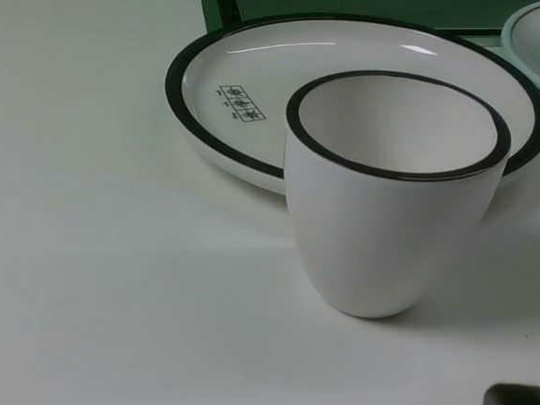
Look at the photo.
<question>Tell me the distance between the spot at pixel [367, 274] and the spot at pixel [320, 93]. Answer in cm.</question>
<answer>6.9 cm.</answer>
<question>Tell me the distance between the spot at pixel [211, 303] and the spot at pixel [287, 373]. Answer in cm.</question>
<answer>4.5 cm.</answer>
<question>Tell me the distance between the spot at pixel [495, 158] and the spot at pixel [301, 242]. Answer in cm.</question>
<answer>7.4 cm.</answer>
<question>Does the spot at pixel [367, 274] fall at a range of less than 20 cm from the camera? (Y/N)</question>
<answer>N.</answer>
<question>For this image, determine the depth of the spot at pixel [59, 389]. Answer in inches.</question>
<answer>11.1 in.</answer>
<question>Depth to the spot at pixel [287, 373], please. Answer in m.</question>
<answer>0.299 m.</answer>
